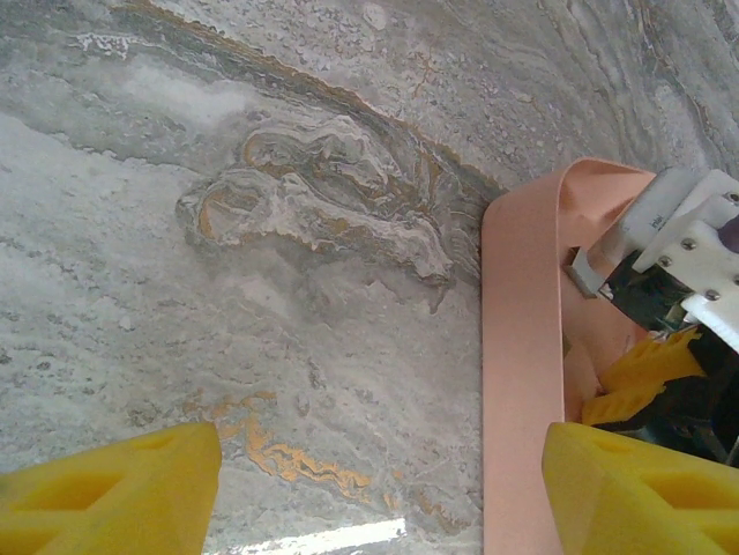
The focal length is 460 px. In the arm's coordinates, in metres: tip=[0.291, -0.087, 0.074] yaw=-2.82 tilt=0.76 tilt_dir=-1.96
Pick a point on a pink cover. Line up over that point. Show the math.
Pink cover: pixel (535, 387)
Where the gripper would land: (279, 405)
Offset right in the picture ≈ 0.085 m
Offset up in the picture ≈ 0.003 m
Picture right, in the arm's axes = (cos(yaw), sin(yaw)) = (cos(-2.82), sin(-2.82)) = (-0.949, -0.316)
Picture up, in the arm's axes = (-sin(yaw), cos(yaw)) = (0.316, -0.949)
Move = offset right × picture right + offset up × picture up = 0.085 × (-0.949, -0.316) + 0.003 × (0.316, -0.949) = (-0.080, -0.030) m
New position = tip + move = (0.291, -0.087) + (-0.080, -0.030) = (0.211, -0.117) m
Length of the move = √((-0.080)² + (-0.030)²) = 0.085 m
Lined up before the move (within 0.02 m)? 0.085 ≥ 0.02, so no
